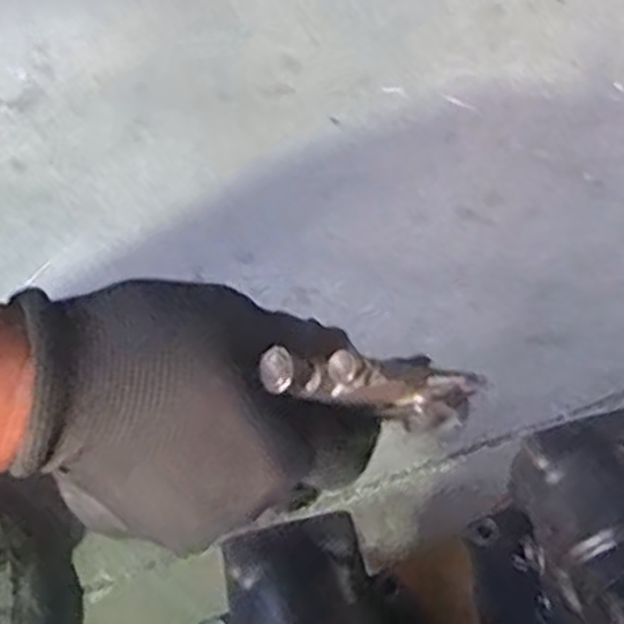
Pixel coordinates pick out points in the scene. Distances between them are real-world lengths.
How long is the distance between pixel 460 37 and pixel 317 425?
1.014 meters

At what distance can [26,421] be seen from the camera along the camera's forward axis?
11.27 inches

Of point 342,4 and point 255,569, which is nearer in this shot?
point 255,569

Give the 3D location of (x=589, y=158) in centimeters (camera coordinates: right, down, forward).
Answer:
(33.6, -18.6, 101.8)

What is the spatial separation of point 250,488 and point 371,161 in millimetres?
798

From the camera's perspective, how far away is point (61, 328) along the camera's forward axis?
0.954 ft

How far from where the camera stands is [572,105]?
42.78 inches

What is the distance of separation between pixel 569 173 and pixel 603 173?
3.9 centimetres

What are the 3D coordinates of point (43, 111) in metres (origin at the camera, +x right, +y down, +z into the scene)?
(-0.360, -0.270, 1.161)

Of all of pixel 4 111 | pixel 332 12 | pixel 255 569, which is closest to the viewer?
pixel 255 569

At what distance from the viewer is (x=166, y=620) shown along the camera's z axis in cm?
68.0

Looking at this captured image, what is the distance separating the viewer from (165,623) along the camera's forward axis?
26.70 inches

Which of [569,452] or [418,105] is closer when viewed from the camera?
[569,452]

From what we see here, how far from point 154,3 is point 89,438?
115.5 centimetres

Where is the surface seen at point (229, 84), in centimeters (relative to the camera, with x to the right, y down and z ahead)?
(-11.2, -31.0, 116.6)

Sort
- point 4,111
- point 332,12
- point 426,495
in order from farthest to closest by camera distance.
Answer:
point 332,12 → point 4,111 → point 426,495

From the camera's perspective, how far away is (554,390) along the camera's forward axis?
78.9cm

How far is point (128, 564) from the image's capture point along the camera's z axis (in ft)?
2.311

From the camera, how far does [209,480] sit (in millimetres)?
299

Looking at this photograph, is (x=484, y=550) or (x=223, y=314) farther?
(x=484, y=550)

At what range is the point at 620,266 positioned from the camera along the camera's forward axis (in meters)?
0.892

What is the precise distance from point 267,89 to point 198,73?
4.33 inches

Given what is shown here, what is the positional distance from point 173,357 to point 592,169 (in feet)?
2.708
